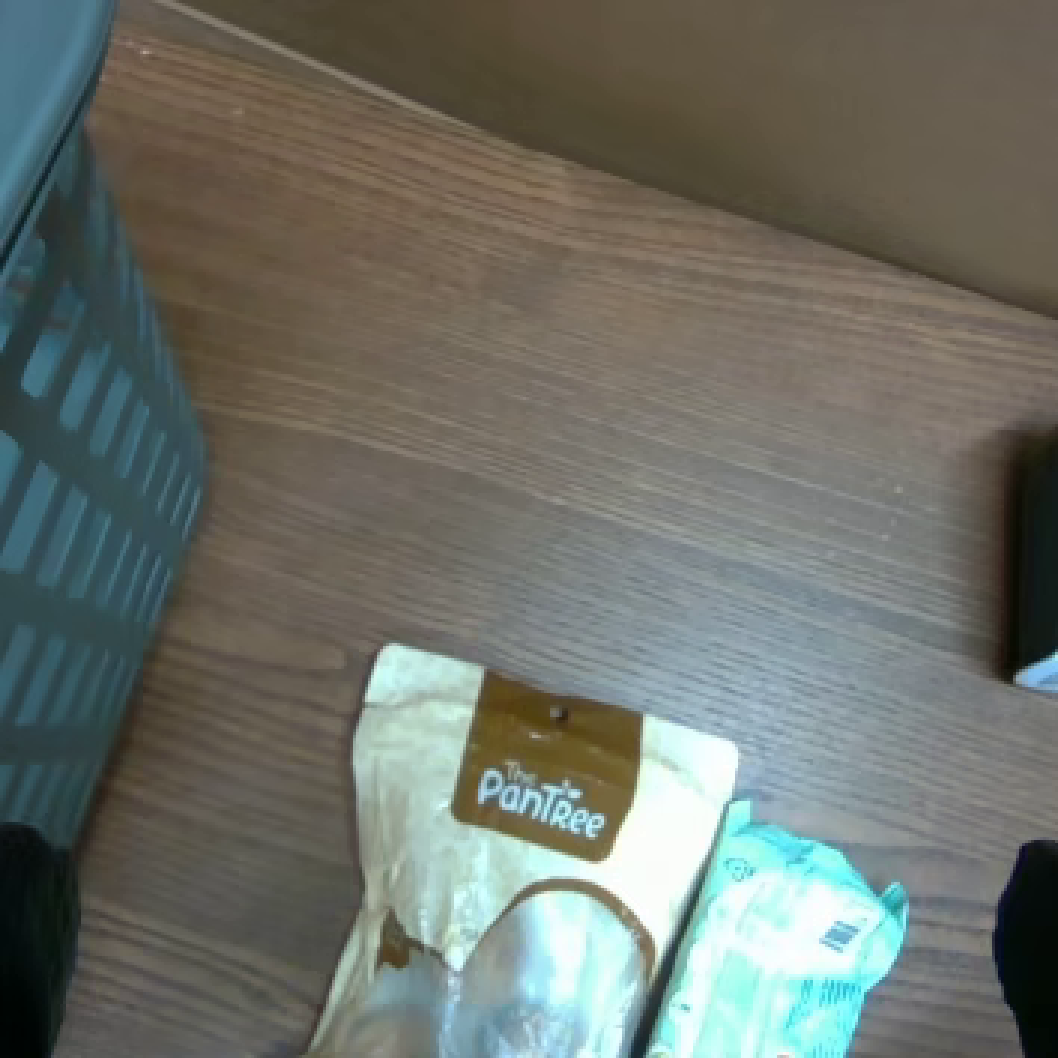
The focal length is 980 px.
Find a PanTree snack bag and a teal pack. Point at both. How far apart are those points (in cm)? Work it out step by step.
PanTree snack bag: pixel (542, 796), depth ≈ 36.8 cm
Teal pack: pixel (796, 936), depth ≈ 37.3 cm
Offset in the image plane ≈ 11.3 cm
Depth offset = 37.3 - 36.8 = 0.5 cm
Straight-line distance = sqrt(offset in the image plane^2 + depth offset^2) = sqrt(11.3^2 + 0.5^2) = 11.3 cm
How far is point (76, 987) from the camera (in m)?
0.374
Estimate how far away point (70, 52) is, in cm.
16.2
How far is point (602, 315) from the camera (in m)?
0.448
